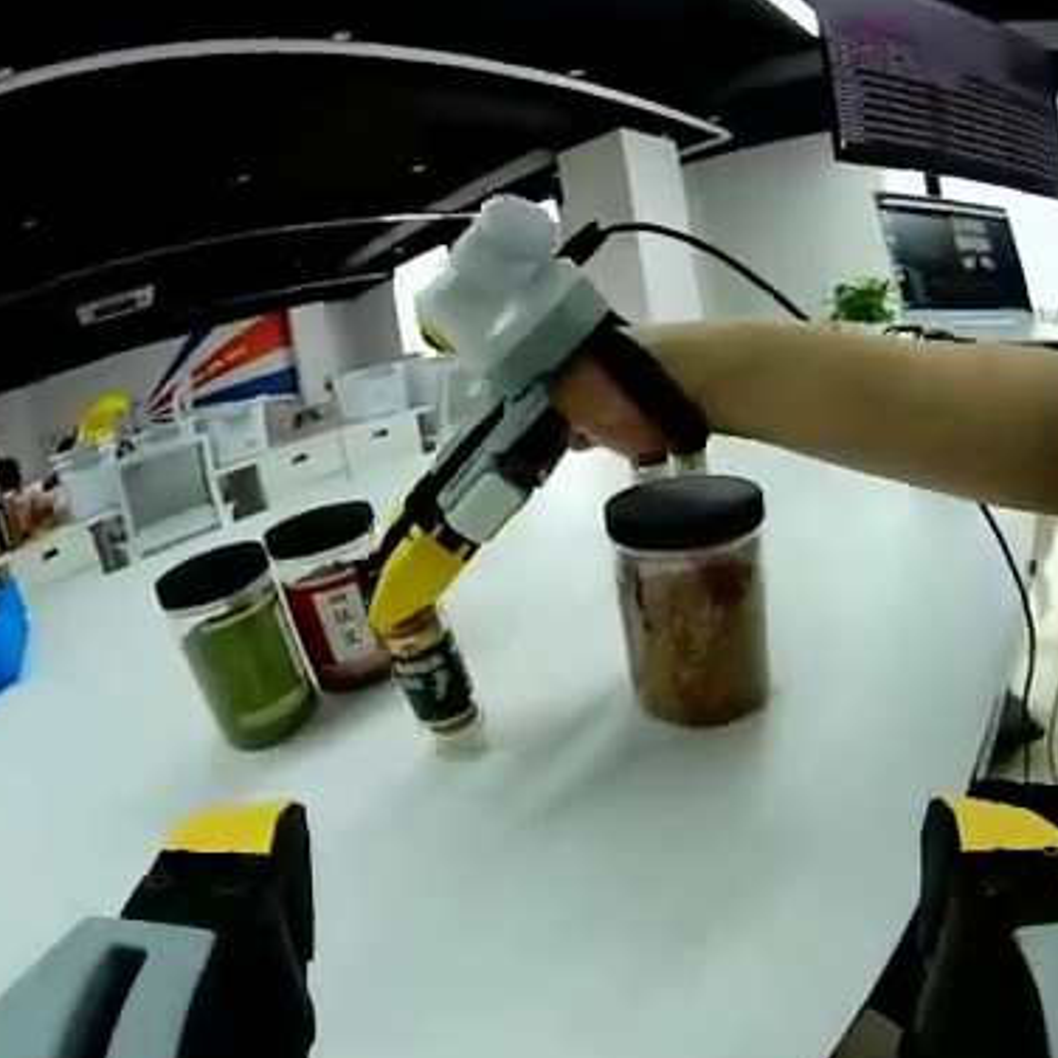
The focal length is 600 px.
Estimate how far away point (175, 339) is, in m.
5.770
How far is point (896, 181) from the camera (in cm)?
375.2
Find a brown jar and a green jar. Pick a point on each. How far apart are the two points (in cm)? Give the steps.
Brown jar: pixel (685, 536), depth ≈ 28.0 cm
Green jar: pixel (220, 600), depth ≈ 29.8 cm
Gap in the image plane ≈ 27.2 cm
Depth gap = 29.8 − 28.0 = 1.8 cm
Distance = √(gap in the image plane² + depth gap²) = √(27.2² + 1.8²) = 27.3 cm
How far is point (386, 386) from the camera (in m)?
2.640
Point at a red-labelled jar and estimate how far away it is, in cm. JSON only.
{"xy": [322, 544], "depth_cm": 36.5}
